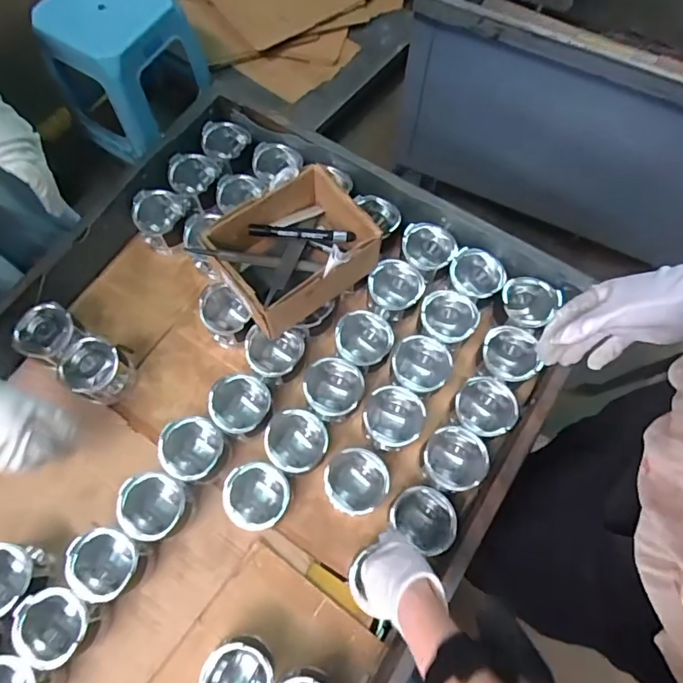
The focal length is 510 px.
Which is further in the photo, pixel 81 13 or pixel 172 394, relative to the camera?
pixel 81 13

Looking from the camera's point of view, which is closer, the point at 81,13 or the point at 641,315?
the point at 641,315

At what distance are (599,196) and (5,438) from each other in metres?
1.28

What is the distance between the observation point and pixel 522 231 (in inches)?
55.06

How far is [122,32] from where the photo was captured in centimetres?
112.9

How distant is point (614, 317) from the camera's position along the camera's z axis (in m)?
0.42

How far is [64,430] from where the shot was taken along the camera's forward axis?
0.63 m

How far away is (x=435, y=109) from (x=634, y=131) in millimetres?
430

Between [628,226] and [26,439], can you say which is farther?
[628,226]

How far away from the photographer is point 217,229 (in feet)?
2.18

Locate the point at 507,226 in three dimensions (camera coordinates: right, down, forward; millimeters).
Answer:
(458, -317, 1405)

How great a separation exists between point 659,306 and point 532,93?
0.79 m

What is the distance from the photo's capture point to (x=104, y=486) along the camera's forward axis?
0.72 meters

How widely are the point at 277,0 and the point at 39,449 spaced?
4.627 ft

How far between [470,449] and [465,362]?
5.93 inches

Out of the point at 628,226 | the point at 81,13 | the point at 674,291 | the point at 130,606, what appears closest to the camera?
the point at 674,291

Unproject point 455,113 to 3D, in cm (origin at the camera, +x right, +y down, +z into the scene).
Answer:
(26.4, -52.8, 117.5)

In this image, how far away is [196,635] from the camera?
25.47 inches

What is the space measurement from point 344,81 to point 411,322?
3.383 ft

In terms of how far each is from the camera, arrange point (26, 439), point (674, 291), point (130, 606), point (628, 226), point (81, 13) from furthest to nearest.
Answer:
point (628, 226) → point (81, 13) → point (130, 606) → point (26, 439) → point (674, 291)

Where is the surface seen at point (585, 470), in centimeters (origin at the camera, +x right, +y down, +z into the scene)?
(25.0, 13.3, 52.1)

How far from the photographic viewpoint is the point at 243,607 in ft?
2.18

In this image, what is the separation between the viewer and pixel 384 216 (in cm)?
81.4
